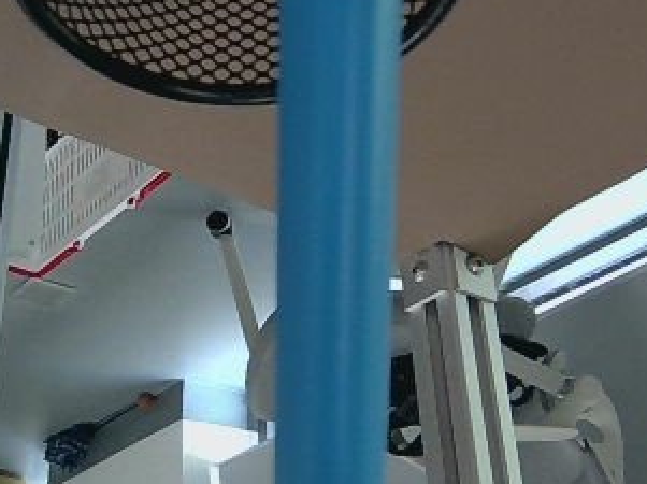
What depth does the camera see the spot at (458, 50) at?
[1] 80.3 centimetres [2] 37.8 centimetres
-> 2
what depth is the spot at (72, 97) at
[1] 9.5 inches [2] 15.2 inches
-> 2
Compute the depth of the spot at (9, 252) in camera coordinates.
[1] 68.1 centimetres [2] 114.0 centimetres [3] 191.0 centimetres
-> 2
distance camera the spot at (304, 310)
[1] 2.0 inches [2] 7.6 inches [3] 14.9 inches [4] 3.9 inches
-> 4
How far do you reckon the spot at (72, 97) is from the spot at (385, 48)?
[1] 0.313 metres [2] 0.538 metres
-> 1
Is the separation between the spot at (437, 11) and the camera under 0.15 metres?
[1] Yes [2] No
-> 2
